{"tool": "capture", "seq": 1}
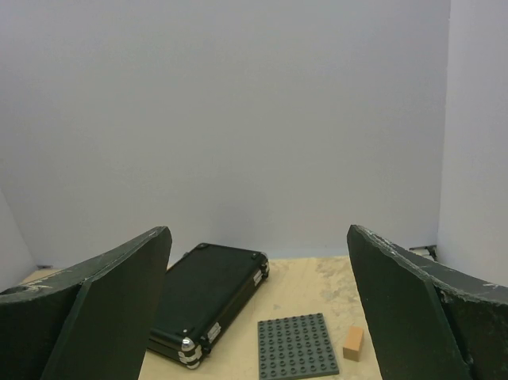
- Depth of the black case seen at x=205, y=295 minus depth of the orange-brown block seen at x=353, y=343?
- 116 millimetres
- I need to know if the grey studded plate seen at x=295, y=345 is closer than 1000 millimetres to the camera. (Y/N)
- Y
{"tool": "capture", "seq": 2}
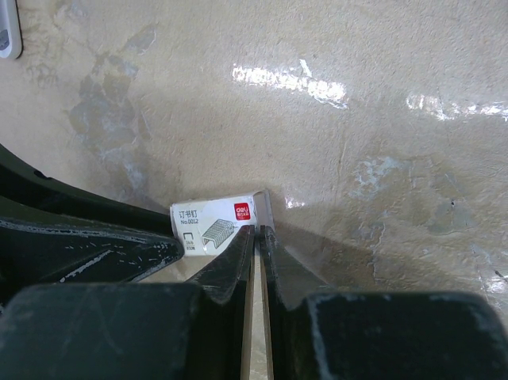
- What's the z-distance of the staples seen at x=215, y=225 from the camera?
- 162 millimetres
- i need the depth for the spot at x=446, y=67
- 115 millimetres
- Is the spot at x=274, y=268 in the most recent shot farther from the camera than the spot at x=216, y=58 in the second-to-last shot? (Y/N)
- N
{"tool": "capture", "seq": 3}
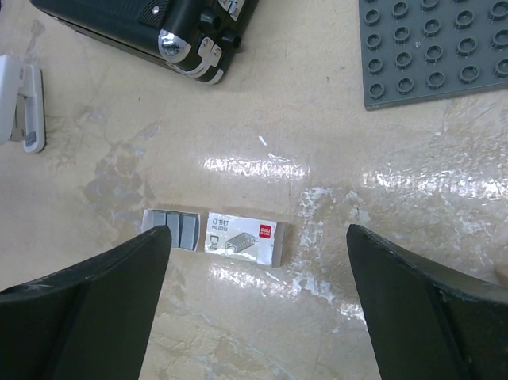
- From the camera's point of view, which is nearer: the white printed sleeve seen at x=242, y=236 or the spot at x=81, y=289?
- the spot at x=81, y=289
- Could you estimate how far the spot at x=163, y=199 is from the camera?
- 271 millimetres
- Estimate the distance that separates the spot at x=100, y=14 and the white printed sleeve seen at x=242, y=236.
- 197 millimetres
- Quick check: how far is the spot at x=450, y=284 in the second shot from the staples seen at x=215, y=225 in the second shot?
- 108 millimetres
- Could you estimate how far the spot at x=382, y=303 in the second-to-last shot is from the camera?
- 33 millimetres
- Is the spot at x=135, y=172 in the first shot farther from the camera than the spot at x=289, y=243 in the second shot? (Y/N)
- Y
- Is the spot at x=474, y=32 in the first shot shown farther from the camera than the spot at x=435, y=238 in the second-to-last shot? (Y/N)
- Y
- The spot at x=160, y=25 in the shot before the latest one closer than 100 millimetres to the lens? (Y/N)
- N
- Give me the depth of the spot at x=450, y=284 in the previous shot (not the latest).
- 124 millimetres
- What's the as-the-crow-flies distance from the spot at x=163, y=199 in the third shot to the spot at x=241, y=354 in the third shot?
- 141 millimetres
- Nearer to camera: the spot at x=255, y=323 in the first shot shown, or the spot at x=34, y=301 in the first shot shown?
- the spot at x=34, y=301 in the first shot shown
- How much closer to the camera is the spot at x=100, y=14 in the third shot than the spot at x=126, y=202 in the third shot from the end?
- 620 millimetres
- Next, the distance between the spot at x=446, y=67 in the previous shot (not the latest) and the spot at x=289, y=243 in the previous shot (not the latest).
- 101 millimetres
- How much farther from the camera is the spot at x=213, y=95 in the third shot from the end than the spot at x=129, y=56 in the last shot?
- 404 millimetres
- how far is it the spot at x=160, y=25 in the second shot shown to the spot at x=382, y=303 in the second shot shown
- 204 millimetres
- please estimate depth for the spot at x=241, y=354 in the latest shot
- 228 millimetres
